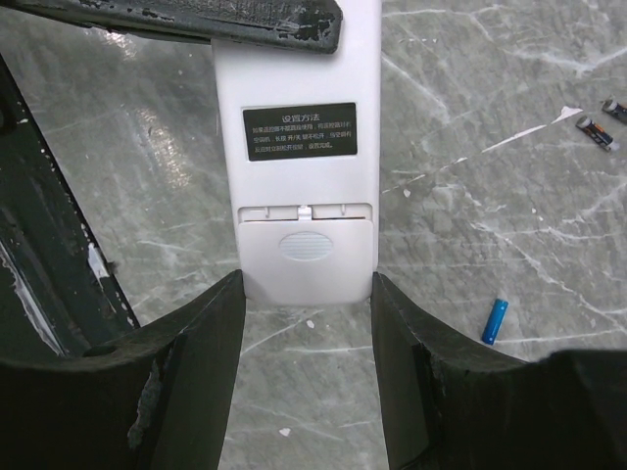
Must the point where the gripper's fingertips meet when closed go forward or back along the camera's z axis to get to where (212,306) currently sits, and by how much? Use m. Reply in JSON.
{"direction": "back", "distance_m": 0.045}

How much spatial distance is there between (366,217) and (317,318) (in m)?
0.224

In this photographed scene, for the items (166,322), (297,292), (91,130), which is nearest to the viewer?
(166,322)

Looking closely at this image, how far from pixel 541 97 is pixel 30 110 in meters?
0.420

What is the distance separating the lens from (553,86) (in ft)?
1.098

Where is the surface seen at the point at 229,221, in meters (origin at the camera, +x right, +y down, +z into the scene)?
(-0.076, -0.009, 0.322)

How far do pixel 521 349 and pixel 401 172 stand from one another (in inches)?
8.25

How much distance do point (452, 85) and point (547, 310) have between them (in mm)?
229

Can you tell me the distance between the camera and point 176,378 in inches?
2.94

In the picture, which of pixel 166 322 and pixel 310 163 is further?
pixel 310 163

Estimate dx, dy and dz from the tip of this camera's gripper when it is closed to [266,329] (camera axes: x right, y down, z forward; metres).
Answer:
(-0.042, 0.067, 0.190)

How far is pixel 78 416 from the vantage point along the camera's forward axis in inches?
2.01

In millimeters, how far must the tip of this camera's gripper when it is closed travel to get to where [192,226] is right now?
200

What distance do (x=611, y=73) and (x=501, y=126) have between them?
0.112 metres

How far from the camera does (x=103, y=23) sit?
109 mm

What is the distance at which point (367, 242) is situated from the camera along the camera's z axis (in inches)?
5.38

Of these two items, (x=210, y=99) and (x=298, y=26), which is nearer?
(x=298, y=26)

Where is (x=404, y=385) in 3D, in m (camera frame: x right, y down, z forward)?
(0.017, 0.031, 0.078)

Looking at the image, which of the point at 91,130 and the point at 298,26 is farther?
the point at 91,130

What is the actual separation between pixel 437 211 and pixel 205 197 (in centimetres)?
20.0

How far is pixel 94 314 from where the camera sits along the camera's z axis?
1.049ft

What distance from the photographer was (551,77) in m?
0.333

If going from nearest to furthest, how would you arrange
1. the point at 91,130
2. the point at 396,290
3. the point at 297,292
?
the point at 396,290, the point at 297,292, the point at 91,130

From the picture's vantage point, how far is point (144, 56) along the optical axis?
0.975 ft

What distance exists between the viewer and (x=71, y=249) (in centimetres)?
31.1

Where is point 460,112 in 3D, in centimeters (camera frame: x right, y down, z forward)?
(12.0, -10.4, 32.9)

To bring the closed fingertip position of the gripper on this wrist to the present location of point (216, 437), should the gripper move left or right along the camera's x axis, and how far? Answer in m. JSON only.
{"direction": "left", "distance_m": 0.022}
